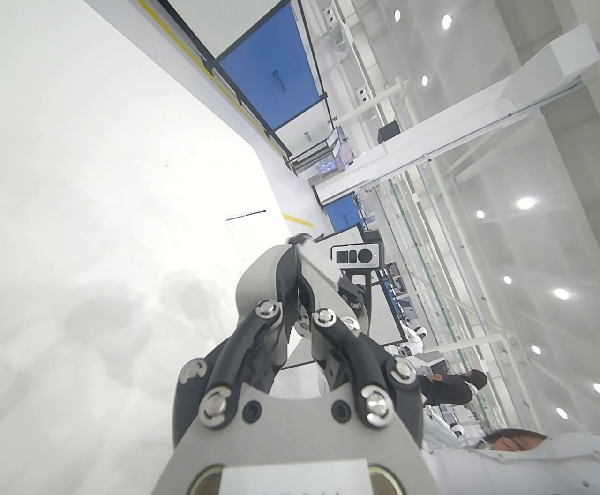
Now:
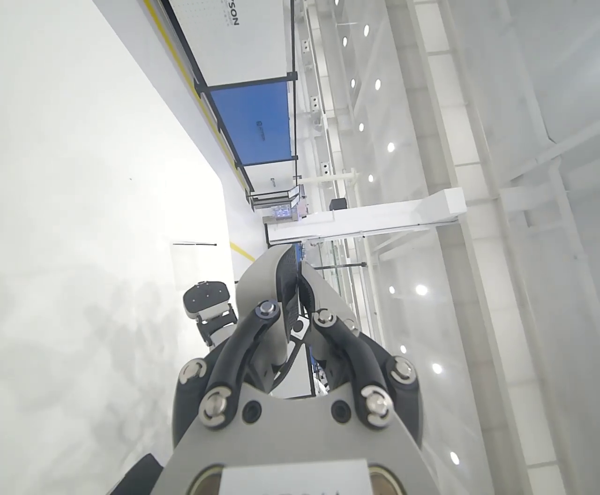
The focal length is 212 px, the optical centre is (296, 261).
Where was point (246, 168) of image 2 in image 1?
[277, 132]
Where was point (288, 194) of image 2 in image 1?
[326, 143]
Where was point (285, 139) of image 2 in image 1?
[307, 80]
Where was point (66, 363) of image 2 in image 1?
[162, 342]
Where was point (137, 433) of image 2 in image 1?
hidden
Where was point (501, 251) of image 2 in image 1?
out of view
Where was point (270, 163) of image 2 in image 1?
[299, 116]
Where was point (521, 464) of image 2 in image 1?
out of view
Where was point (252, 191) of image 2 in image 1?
[290, 155]
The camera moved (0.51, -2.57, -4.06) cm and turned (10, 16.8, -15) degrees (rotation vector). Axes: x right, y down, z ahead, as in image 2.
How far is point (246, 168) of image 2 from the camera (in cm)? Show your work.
In image 1: (277, 132)
Lens distortion: small
With the camera's turn undone = (277, 132) rotated by (-10, -16.8, 15) degrees = (245, 165)
Disparity in y = 165 - 168 = -3 px, too small to triangulate
Depth by eye ≈ 306.4 cm
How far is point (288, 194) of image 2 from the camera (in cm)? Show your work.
In image 1: (326, 143)
Lens distortion: small
With the camera's turn undone = (326, 143) rotated by (-10, -16.8, 15) degrees = (287, 192)
Disparity in y = 192 - 194 = -2 px, too small to triangulate
Depth by eye ≈ 353.0 cm
